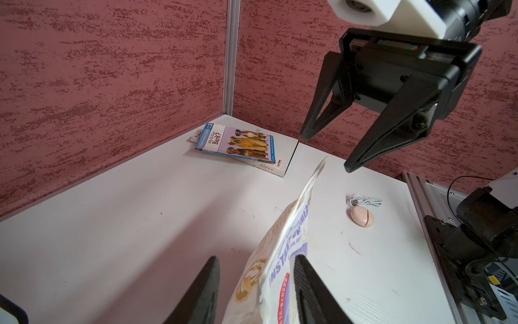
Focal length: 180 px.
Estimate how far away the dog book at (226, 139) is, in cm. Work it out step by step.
Actual span ≈ 22.8 cm
Opposite edges: (200, 135), (274, 149)
Span in pixels = √((274 - 200)² + (149 - 135)²) = 75 px
Distance = focal length × actual span / span in pixels = 180 × 22.8 / 75 = 54.7 cm
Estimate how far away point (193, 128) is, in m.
0.684
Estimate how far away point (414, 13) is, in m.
0.112
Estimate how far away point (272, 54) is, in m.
0.670
